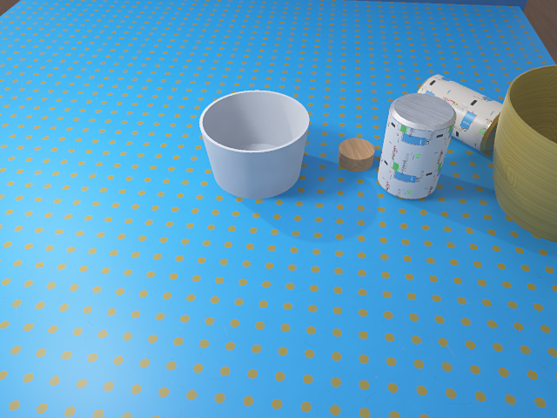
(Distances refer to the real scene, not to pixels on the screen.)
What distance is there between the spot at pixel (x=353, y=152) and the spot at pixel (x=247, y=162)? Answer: 159 millimeters
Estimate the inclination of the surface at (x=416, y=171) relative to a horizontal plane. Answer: 90°
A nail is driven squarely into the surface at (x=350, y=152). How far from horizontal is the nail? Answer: 89°
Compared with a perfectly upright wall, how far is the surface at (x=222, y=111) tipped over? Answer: 6°
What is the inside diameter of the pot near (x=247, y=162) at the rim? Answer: 126 millimeters
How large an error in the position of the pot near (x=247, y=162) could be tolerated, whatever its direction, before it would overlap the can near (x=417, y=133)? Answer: 92 millimeters
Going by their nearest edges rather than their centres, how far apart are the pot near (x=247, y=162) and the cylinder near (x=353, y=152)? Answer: 50 millimeters
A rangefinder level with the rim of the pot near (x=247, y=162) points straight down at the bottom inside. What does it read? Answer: 77 millimeters
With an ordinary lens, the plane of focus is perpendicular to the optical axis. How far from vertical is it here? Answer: 44°
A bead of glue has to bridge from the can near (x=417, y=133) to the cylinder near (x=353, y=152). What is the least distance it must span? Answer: 15 millimeters
